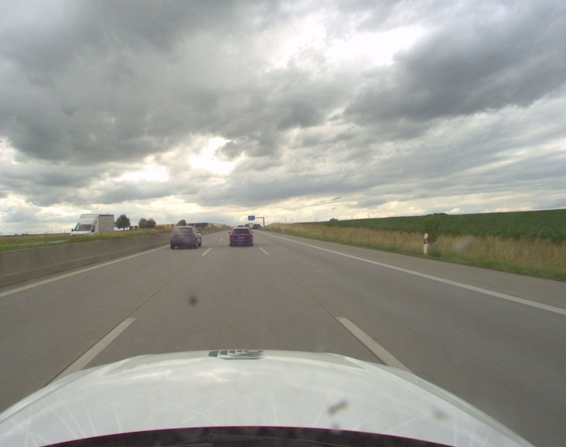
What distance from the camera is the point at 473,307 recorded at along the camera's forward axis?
6.61 metres

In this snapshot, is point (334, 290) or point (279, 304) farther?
point (334, 290)

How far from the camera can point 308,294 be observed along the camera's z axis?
7520 mm

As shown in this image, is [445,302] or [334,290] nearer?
[445,302]

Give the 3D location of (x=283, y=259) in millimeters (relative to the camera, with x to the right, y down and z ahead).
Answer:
(-90, 1581, 15073)

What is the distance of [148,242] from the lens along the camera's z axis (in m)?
22.8

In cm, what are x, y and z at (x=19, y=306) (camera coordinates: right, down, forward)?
(-516, 162, 583)

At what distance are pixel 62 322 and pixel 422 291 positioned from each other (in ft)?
23.8

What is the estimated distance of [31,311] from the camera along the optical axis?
548 cm

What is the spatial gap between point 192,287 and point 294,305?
304 centimetres

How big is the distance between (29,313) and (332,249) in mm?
17553

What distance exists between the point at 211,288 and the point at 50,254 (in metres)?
6.58

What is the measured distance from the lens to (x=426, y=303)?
6802 mm

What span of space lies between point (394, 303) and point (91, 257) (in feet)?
40.0

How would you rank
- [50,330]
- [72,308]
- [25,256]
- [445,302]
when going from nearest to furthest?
[50,330] → [72,308] → [445,302] → [25,256]

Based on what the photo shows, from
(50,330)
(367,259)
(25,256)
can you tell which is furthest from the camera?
(367,259)

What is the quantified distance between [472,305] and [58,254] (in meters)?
12.1

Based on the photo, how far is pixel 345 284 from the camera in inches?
348

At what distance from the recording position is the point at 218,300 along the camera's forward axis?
21.9ft

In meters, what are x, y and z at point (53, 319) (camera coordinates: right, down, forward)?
(-3.88, 1.60, 5.11)

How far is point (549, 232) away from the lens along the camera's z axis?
101ft

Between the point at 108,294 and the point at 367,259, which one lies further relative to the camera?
the point at 367,259

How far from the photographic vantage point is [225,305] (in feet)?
20.5
